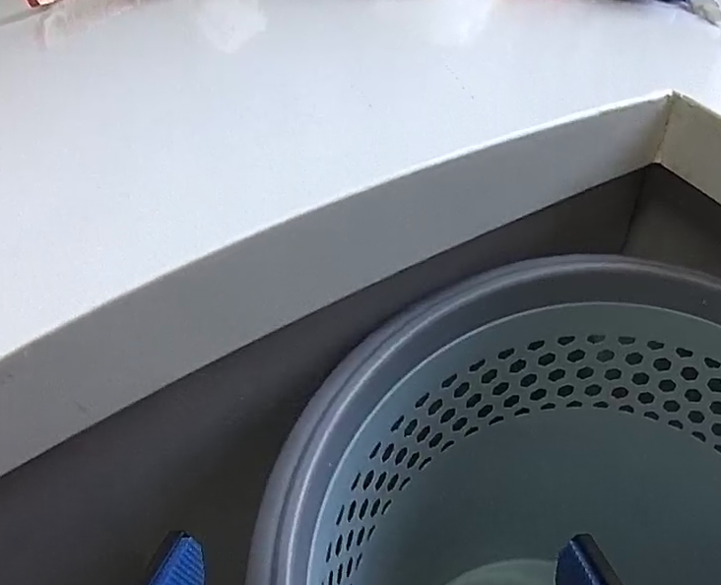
measured depth of point x=461, y=464 ... 29.0 cm.
camera-to-point x=171, y=159 distance ... 18.4 cm.
depth reading for point x=393, y=122 ... 19.4 cm.
